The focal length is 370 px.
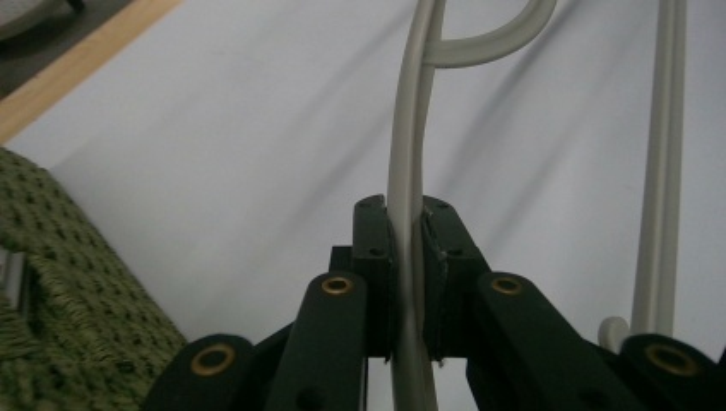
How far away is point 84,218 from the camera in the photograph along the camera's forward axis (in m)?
0.267

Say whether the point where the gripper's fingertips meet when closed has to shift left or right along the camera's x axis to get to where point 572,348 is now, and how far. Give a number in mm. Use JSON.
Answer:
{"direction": "right", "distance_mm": 21}

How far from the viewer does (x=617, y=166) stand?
0.229m

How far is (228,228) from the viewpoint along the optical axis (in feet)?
0.827

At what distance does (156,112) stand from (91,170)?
0.069 meters

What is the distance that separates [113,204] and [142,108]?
0.300 ft

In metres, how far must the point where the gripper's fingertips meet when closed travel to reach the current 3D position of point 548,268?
0.139

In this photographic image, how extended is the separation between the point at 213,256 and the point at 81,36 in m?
1.601

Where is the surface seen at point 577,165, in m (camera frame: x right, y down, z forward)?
(0.137, -0.025, 0.234)

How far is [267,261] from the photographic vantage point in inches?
9.33

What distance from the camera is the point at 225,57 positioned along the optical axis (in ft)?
1.077

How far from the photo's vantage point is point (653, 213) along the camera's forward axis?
0.206 m

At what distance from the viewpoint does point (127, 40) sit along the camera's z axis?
0.387m

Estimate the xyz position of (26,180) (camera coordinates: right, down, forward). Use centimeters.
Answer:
(-22.7, -1.6, 24.9)

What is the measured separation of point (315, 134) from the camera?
0.276 metres

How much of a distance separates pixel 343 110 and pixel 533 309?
238 millimetres

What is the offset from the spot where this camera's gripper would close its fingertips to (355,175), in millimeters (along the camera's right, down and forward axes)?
(-15, -27, 143)

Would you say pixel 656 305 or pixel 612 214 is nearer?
pixel 656 305

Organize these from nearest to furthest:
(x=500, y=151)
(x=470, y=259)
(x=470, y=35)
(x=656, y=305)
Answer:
1. (x=470, y=259)
2. (x=656, y=305)
3. (x=500, y=151)
4. (x=470, y=35)

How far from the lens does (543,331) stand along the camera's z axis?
6.0cm

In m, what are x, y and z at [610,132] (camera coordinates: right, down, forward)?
(0.162, -0.047, 0.240)

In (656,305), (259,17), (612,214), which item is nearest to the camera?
(656,305)

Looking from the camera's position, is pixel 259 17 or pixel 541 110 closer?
pixel 541 110

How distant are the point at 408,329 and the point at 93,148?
0.329 meters

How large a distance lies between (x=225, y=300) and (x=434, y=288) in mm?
184

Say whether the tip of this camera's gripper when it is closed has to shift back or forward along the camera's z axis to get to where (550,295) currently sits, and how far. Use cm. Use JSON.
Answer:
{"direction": "forward", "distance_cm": 9.0}

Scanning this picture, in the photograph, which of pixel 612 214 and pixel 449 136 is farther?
pixel 449 136
